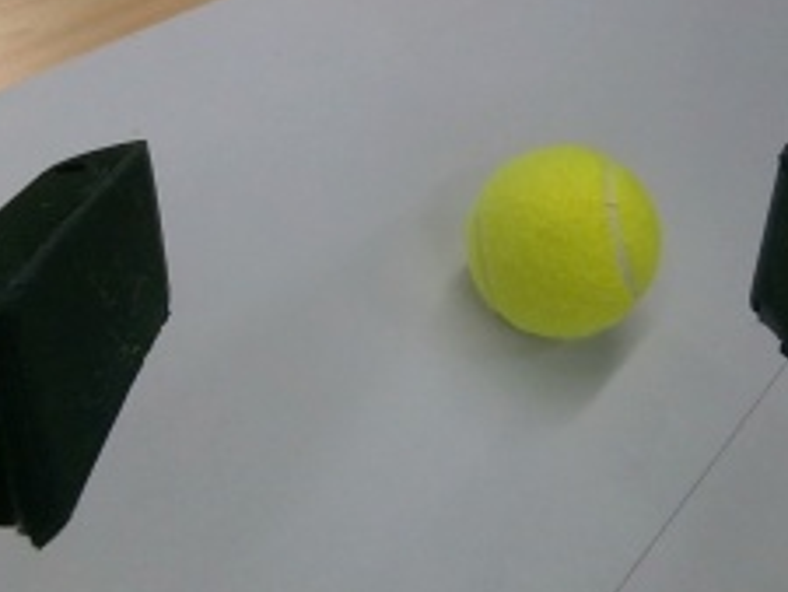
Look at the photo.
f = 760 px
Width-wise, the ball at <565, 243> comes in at 63 millimetres.
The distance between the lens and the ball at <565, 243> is 237 millimetres.
